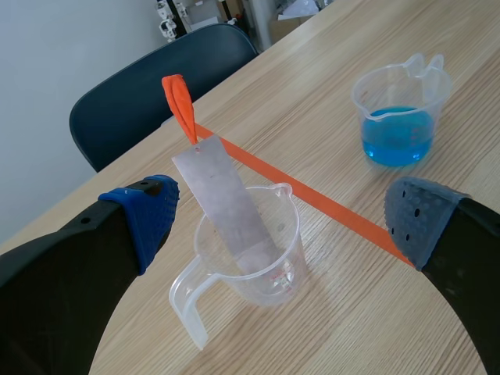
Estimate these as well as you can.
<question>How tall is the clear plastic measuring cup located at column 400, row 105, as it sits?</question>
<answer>8.4 centimeters</answer>
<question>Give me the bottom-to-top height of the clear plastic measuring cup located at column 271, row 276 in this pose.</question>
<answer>8.7 centimeters</answer>
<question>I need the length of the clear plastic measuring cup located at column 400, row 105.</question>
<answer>11.1 centimeters</answer>
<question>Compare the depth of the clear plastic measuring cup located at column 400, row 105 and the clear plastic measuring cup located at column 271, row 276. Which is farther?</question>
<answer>the clear plastic measuring cup located at column 400, row 105</answer>
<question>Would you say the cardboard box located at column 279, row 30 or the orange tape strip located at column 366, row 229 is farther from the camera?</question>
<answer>the cardboard box</answer>
